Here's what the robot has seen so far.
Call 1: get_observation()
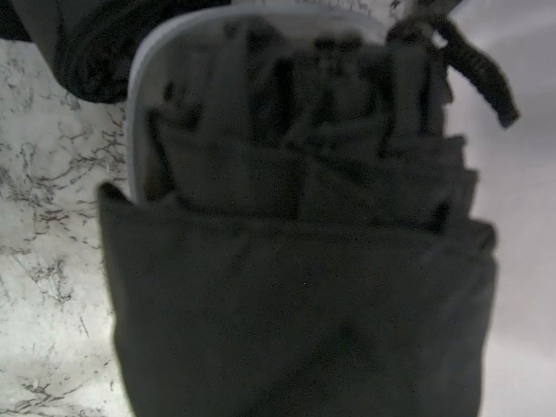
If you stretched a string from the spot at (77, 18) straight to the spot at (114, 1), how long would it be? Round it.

1 centimetre.

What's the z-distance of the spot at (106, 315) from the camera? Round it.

16 centimetres.

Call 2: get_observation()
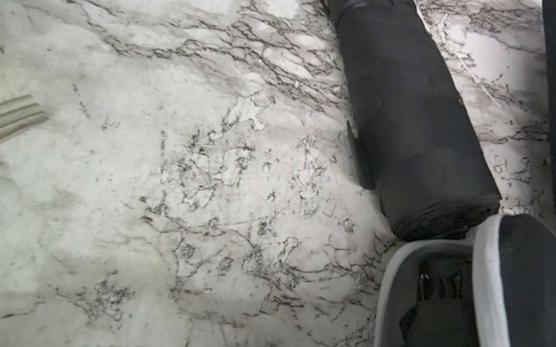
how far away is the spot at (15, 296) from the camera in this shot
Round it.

17 centimetres.

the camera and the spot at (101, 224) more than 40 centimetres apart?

No.

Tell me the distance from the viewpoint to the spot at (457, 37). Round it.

25 centimetres.

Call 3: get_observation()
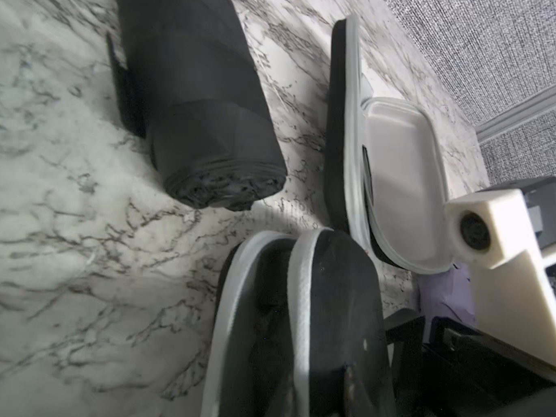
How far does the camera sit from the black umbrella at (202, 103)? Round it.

11 centimetres.

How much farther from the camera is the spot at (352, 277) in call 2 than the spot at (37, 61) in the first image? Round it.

3 centimetres.

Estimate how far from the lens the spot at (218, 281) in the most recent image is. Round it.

12 centimetres.

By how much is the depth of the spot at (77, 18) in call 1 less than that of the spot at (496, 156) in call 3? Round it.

60 centimetres.

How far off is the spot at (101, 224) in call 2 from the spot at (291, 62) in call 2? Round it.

13 centimetres.

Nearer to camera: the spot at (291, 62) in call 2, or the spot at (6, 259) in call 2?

The spot at (6, 259) in call 2.

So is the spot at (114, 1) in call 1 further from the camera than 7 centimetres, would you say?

Yes.

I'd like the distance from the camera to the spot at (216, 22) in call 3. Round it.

13 centimetres.

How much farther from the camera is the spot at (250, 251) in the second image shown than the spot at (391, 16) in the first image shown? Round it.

7 centimetres.

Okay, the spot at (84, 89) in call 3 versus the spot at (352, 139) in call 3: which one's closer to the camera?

The spot at (84, 89) in call 3.

